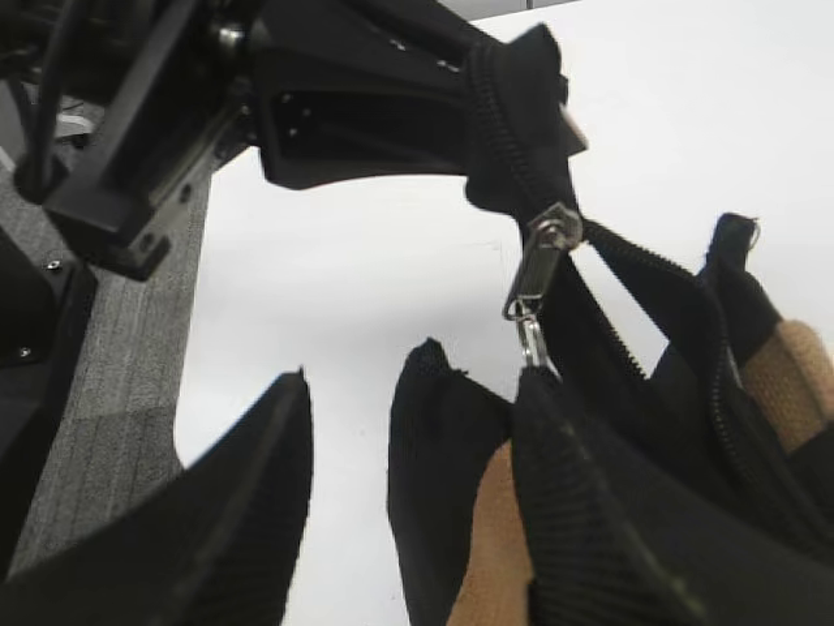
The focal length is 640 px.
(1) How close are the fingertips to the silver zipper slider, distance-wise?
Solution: Around 45 mm.
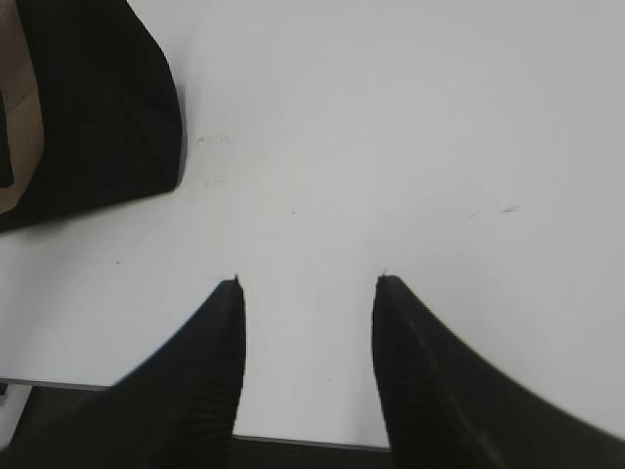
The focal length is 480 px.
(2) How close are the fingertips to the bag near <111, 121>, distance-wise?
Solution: Around 311 mm.
